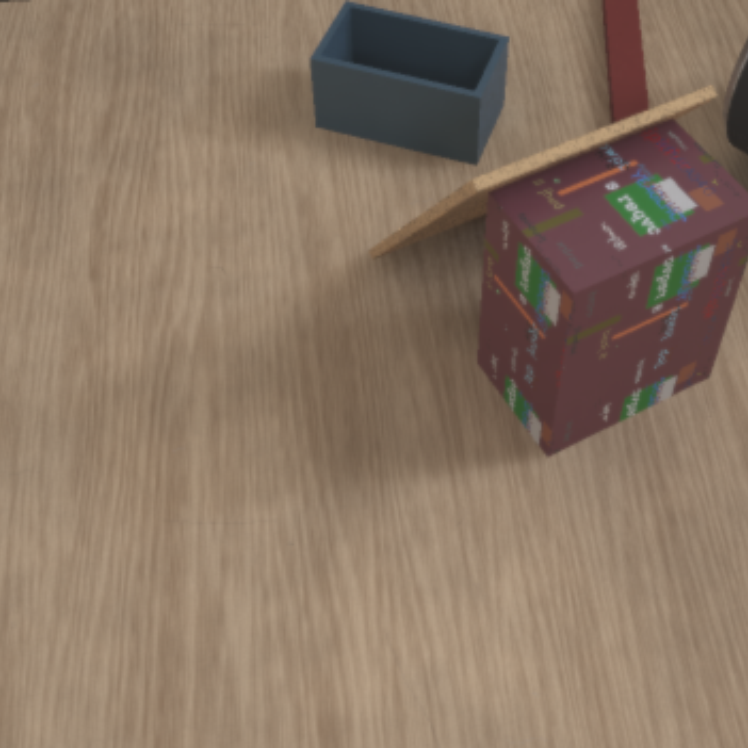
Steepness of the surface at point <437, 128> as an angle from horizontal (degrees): 90
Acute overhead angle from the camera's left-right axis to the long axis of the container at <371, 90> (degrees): 20
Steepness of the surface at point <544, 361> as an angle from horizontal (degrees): 90
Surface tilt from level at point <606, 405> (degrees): 90
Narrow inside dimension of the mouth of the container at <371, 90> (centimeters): 3.4
